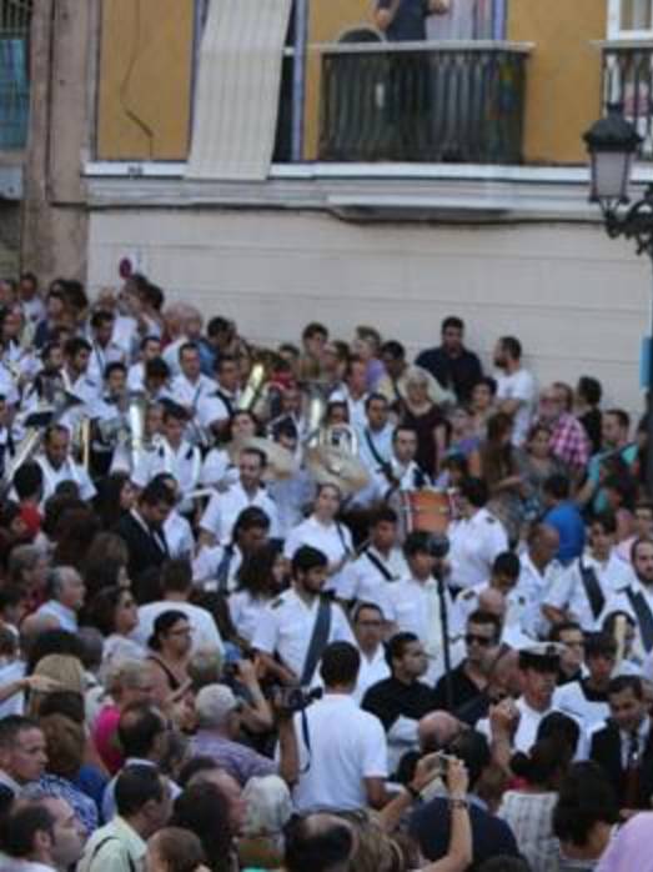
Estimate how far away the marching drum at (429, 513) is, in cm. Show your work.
Edges: (404, 510), (452, 510)
Actual size ~ 25.1 cm
Apparent size = 452 - 404 = 48 px
Focal length ~ 4240 px
Distance from the camera = focal length * actual size / apparent size = 4240 * 25.1 / 48 = 2217.2 cm
